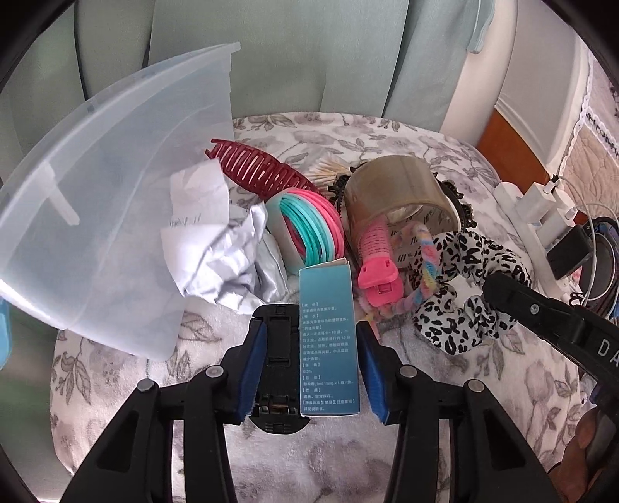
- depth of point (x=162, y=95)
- Roughly 8.7 centimetres.
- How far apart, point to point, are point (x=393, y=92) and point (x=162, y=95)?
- About 36.0 centimetres.
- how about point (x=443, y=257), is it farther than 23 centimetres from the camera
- No
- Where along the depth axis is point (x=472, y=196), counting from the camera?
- Around 26.2 centimetres.
